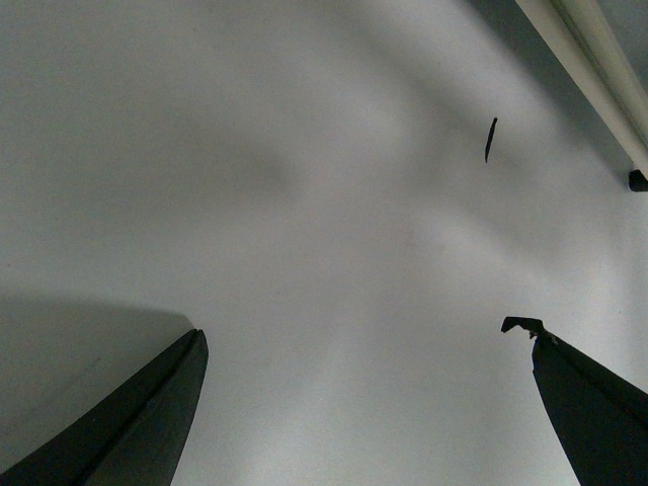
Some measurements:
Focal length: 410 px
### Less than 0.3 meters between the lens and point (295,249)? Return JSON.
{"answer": true}

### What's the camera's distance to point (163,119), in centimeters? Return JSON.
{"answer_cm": 10.0}

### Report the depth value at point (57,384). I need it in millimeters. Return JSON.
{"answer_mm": 87}

